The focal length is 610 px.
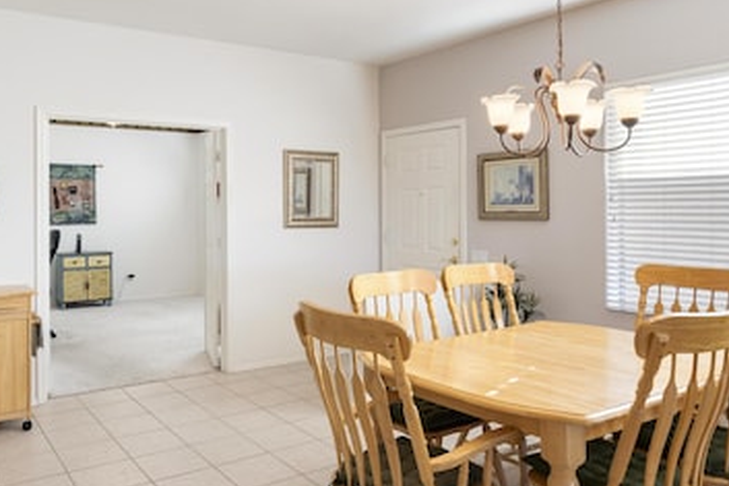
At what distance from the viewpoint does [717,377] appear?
7.13 ft

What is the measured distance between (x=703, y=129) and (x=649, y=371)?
251 centimetres

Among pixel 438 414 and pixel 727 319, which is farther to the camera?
pixel 438 414

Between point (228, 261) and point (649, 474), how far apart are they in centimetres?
366

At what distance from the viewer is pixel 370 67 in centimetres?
584

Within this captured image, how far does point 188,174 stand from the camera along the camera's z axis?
9282 mm

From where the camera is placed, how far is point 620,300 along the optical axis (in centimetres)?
422

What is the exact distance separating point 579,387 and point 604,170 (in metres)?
2.39

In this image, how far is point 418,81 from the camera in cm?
548

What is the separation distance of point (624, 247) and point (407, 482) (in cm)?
276

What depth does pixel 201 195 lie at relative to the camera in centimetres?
937

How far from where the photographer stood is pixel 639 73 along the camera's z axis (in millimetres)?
3996

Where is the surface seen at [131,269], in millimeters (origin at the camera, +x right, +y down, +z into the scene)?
(-3466, 391, 8740)

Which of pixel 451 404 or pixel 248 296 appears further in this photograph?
pixel 248 296

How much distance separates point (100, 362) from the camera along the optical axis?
5.24 m

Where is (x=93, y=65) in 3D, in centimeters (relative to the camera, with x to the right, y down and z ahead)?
(-199, -130, 420)

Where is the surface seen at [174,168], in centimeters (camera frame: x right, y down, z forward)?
(-295, -115, 910)

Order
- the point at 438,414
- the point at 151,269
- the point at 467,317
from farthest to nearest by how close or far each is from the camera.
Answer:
the point at 151,269 > the point at 467,317 > the point at 438,414

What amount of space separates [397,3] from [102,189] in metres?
5.98

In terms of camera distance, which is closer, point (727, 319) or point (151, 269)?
point (727, 319)

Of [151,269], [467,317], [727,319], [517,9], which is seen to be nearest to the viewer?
[727,319]

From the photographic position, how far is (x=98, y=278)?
320 inches

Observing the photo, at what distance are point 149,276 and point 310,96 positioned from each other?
4809 mm
